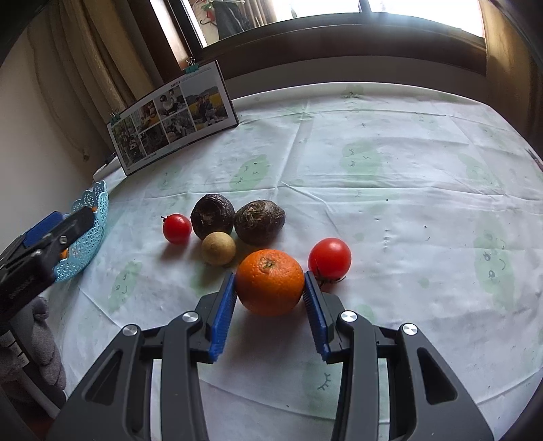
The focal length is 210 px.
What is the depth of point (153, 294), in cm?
15.9
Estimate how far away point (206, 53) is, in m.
0.633
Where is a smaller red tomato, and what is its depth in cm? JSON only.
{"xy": [176, 228], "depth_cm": 17.9}
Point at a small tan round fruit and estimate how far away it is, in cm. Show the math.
Pixel: (218, 248)
Edges: (216, 231), (220, 266)
Apparent span = √((220 - 216)² + (266 - 231)²) = 35 px
True span ≈ 2.6 cm
Depth = focal length × true span / apparent span = 210 × 2.6 / 35 = 15.6 cm
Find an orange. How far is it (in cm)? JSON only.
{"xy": [270, 282], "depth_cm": 10.2}
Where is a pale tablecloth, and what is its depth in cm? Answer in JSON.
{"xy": [390, 176], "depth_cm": 16.8}
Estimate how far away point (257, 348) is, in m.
0.111
